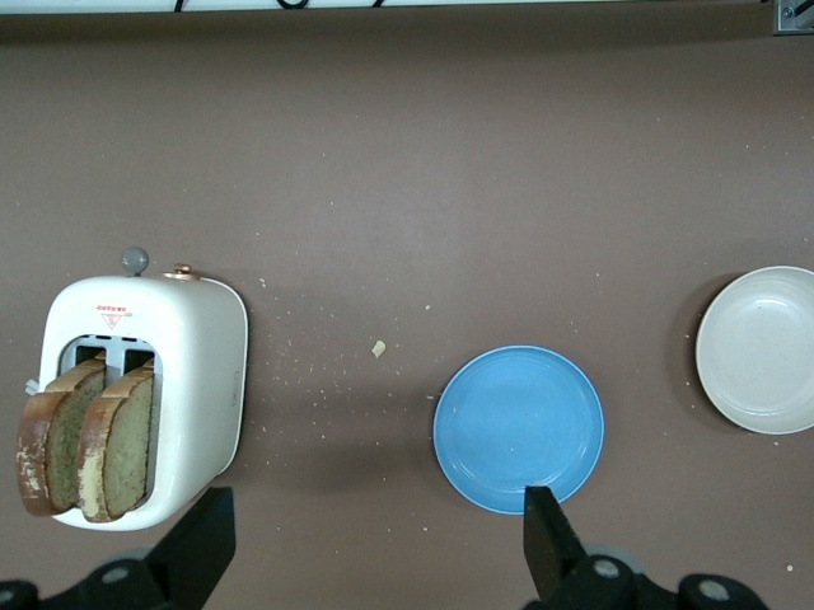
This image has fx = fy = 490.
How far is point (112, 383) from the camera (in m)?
0.42
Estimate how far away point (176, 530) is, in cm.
12.2
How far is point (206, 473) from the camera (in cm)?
48.9
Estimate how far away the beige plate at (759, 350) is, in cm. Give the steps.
Physical span: about 18.9 cm
Opposite edges: (754, 271), (754, 431)
Apparent span = 431 - 271 = 160 px
Depth = focal length * physical span / apparent span = 490 * 18.9 / 160 = 57.9 cm
